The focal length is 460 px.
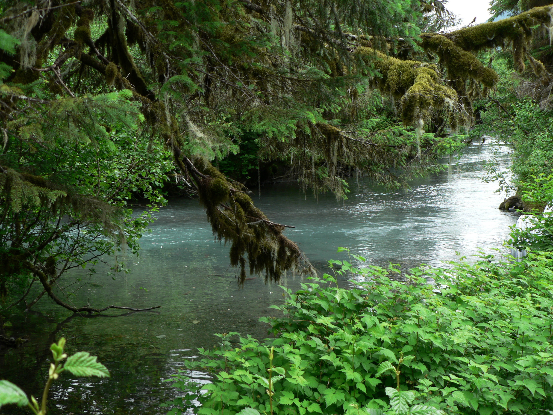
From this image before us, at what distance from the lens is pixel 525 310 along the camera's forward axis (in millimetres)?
3383

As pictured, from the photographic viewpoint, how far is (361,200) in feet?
78.1

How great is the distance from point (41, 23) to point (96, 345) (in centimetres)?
535

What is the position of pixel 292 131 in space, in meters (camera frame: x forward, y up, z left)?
(4.74, 0.79, -0.17)

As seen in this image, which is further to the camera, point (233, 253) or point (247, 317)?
point (247, 317)

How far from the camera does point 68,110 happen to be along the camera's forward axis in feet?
10.3

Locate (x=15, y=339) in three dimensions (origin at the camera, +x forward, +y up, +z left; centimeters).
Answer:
(754, -218, 431)

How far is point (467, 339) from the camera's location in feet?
9.59

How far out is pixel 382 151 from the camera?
24.8ft

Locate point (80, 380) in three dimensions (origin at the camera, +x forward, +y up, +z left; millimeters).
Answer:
(6539, -2479, 2816)

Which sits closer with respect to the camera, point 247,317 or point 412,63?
point 412,63

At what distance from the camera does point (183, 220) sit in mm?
20016

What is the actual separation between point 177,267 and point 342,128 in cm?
644

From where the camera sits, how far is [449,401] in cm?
243

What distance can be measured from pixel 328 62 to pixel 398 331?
4.80m

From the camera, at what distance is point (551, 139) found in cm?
1429

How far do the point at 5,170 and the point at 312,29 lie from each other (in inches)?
162

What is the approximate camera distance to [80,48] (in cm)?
505

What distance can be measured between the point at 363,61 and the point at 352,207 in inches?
647

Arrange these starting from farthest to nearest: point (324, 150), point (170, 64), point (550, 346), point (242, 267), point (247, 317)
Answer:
point (247, 317), point (324, 150), point (242, 267), point (170, 64), point (550, 346)

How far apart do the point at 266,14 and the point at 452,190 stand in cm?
2113

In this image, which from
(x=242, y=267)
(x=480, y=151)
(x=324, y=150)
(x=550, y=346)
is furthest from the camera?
(x=480, y=151)

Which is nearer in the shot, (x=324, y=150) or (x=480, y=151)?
(x=324, y=150)
